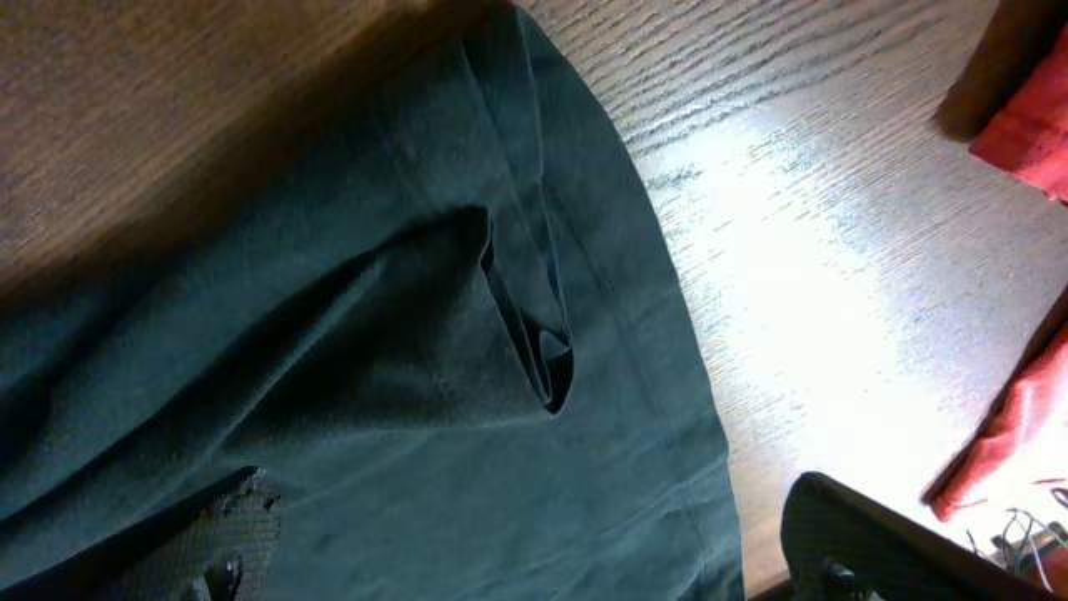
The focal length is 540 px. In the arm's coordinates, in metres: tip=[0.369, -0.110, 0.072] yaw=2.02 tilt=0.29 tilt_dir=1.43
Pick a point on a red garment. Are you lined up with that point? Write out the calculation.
Red garment: at (1022, 144)
Spot straight below the gripper: (467, 281)
Error right in the picture ≈ 0.164 m
Error up in the picture ≈ 0.032 m
Picture right, in the arm's axes = (cos(yaw), sin(yaw)) = (cos(2.02), sin(2.02)) = (-0.434, 0.901)
Picture up, in the arm's axes = (-sin(yaw), cos(yaw)) = (-0.901, -0.434)
Move = error right · picture right + error up · picture up = 0.164 · (-0.434, 0.901) + 0.032 · (-0.901, -0.434) = (-0.100, 0.134) m
Goal = tip + move = (0.369, -0.110) + (-0.100, 0.134) = (0.269, 0.024) m
Length of the move = √((-0.100)² + 0.134²) = 0.167 m
Lined up (within 0.02 m)? 0.167 ≥ 0.02, so no
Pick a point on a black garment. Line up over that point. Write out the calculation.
Black garment: at (418, 348)
Spot straight below the gripper: (467, 281)
Error right in the picture ≈ -0.015 m
Error up in the picture ≈ -0.020 m
Picture right, in the arm's axes = (cos(yaw), sin(yaw)) = (cos(2.02), sin(2.02)) = (-0.434, 0.901)
Picture up, in the arm's axes = (-sin(yaw), cos(yaw)) = (-0.901, -0.434)
Move = error right · picture right + error up · picture up = -0.015 · (-0.434, 0.901) + (-0.020) · (-0.901, -0.434) = (0.025, -0.005) m
Goal = tip + move = (0.369, -0.110) + (0.025, -0.005) = (0.394, -0.115) m
Length of the move = √(0.025² + (-0.005)²) = 0.025 m
Lined up already (within 0.02 m)? 0.025 ≥ 0.02, so no
